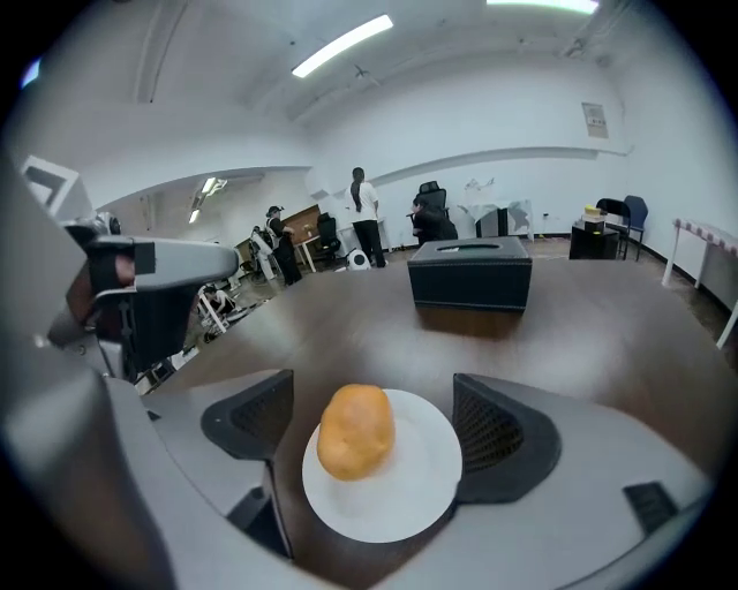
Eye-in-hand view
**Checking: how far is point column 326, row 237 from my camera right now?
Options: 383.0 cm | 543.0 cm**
383.0 cm

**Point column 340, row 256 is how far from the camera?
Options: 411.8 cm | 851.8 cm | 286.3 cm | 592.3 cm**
411.8 cm

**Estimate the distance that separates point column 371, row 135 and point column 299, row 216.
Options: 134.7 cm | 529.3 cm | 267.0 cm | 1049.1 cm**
267.0 cm

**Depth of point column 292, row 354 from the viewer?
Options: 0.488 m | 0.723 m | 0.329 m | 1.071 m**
0.329 m

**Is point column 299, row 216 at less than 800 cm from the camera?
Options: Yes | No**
Yes

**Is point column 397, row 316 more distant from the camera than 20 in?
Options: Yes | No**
No

